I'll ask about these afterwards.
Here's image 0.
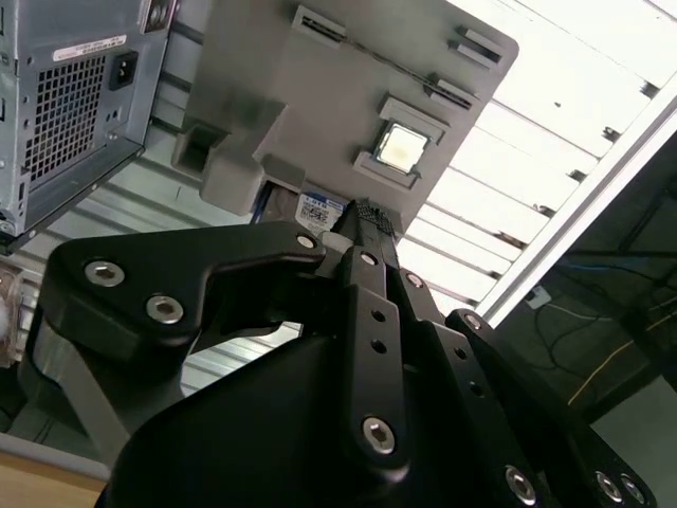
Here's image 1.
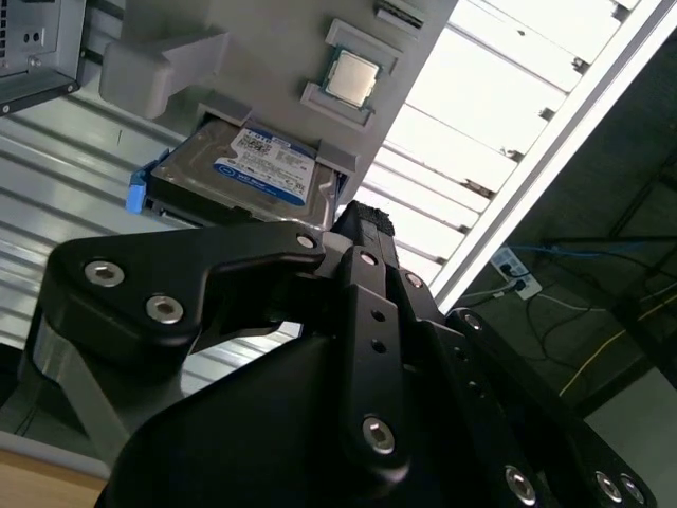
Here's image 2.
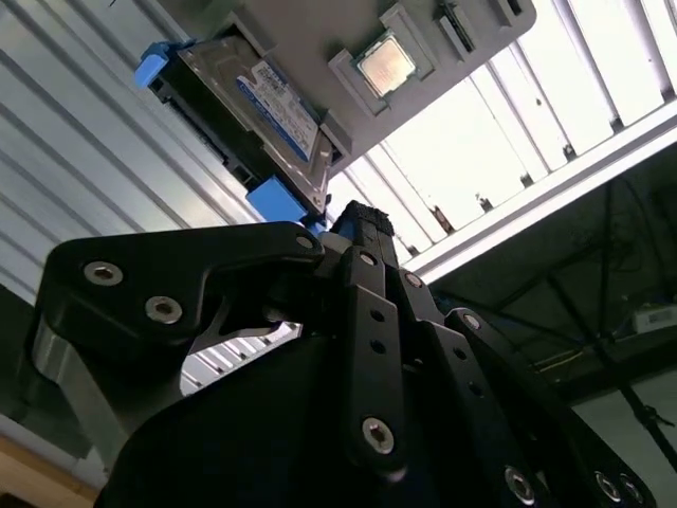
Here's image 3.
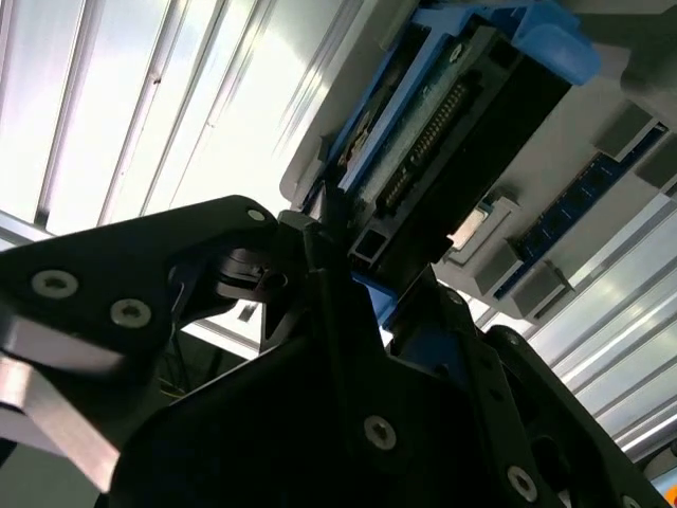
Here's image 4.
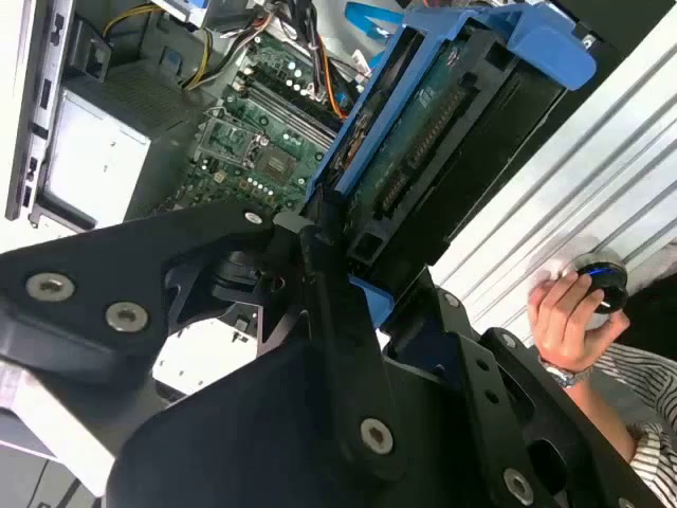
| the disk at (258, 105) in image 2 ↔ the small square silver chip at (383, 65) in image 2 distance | 12.3 cm. |
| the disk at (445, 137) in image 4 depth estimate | 10.9 cm. |
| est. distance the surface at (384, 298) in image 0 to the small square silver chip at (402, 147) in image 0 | 24.8 cm. |
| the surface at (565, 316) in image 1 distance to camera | 148.1 cm. |
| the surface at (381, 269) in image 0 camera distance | 12.7 cm. |
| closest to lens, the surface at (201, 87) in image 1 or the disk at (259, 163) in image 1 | The disk at (259, 163) in image 1. |
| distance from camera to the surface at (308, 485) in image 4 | 6.2 cm. |
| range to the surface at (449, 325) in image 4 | 11.5 cm. |
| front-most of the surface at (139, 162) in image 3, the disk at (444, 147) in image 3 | The disk at (444, 147) in image 3. |
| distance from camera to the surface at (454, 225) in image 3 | 11.1 cm. |
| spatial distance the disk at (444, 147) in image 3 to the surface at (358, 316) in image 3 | 4.9 cm. |
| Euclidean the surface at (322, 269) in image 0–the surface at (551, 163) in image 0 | 32.0 cm. |
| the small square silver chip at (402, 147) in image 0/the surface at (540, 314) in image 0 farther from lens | The surface at (540, 314) in image 0. |
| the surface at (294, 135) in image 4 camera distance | 50.2 cm. |
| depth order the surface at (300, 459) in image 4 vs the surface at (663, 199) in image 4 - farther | The surface at (663, 199) in image 4. |
